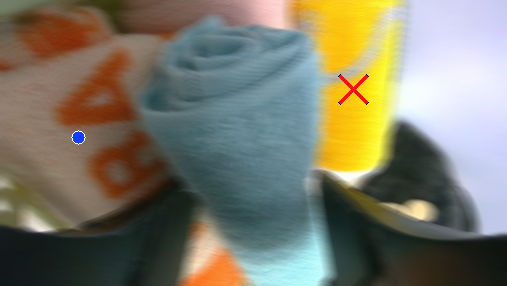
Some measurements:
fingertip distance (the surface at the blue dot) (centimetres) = 9
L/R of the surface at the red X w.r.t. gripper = right
